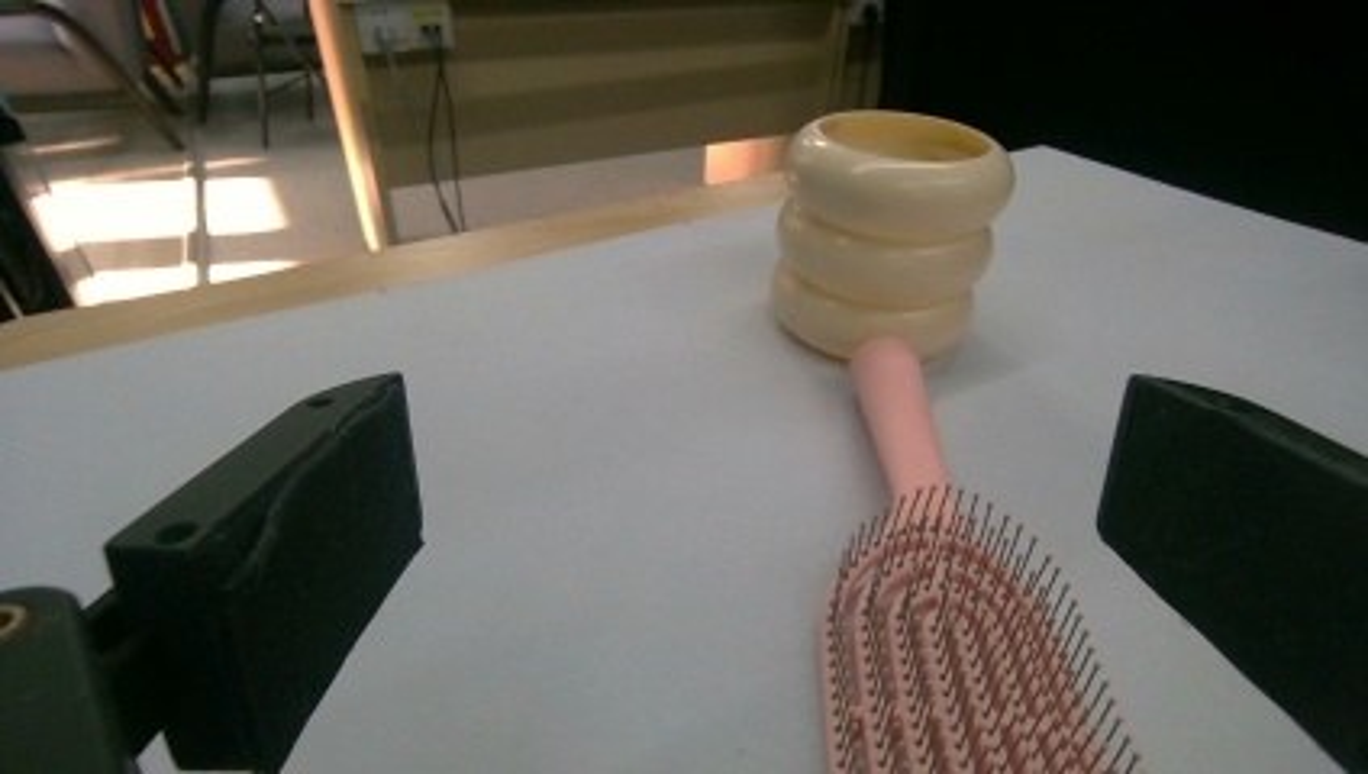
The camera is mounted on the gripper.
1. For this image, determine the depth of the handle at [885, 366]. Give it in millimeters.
297 mm.
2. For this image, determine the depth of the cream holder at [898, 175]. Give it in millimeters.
289 mm.
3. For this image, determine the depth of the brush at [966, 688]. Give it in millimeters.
193 mm.
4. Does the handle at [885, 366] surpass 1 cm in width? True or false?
True.
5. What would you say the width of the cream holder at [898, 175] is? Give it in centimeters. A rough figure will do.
10 cm.
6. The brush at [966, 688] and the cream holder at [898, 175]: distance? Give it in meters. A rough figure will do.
0.20 m.
